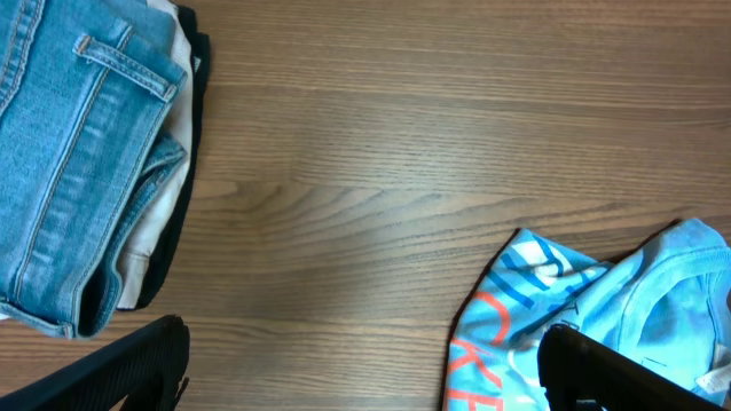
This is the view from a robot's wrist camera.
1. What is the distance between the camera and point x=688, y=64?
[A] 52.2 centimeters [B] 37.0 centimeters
B
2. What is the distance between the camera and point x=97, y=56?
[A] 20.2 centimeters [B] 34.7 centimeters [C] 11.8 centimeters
A
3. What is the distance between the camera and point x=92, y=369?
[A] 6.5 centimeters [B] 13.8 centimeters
A
